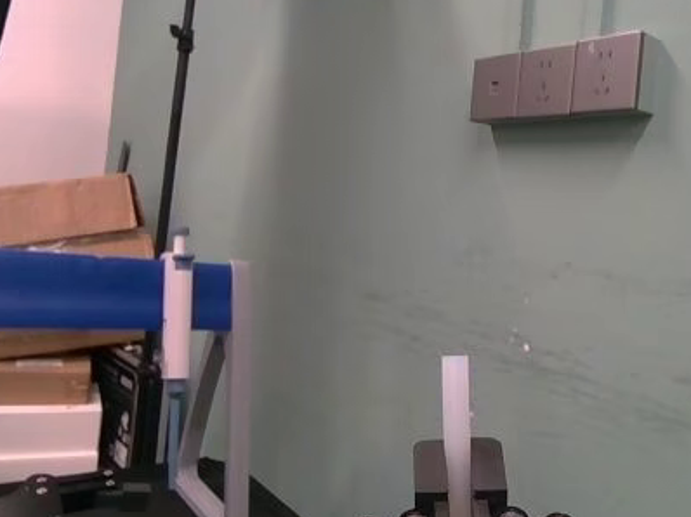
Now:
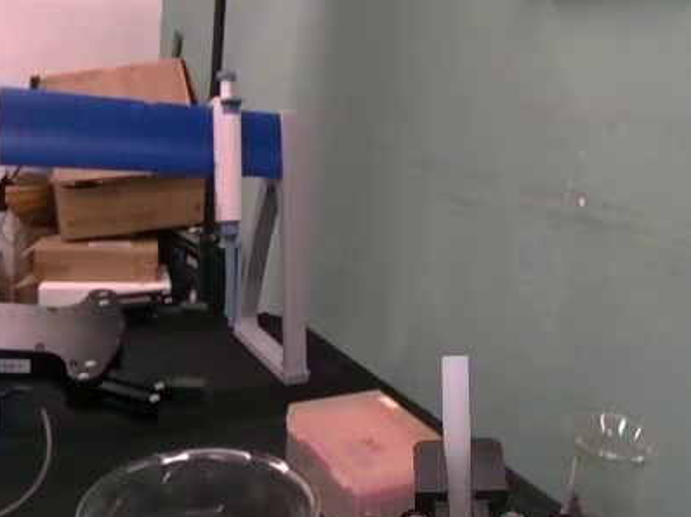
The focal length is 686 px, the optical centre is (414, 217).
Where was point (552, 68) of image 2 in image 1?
[497, 216]
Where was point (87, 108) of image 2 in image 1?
[36, 266]
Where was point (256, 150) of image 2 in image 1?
[206, 301]
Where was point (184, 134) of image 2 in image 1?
[133, 289]
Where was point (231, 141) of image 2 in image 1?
[182, 297]
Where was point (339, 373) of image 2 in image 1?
out of view
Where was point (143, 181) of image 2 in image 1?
hidden
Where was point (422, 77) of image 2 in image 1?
[371, 212]
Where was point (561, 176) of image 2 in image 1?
[506, 320]
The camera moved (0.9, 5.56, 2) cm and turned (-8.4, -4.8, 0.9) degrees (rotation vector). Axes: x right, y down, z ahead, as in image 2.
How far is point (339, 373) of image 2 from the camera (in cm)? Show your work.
Match in image 1: out of view, so can't triangulate
Depth by eye ≈ 72.8 cm
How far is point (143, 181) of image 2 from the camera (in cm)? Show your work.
Match in image 1: hidden, so can't triangulate
Depth by eye ≈ 180.2 cm
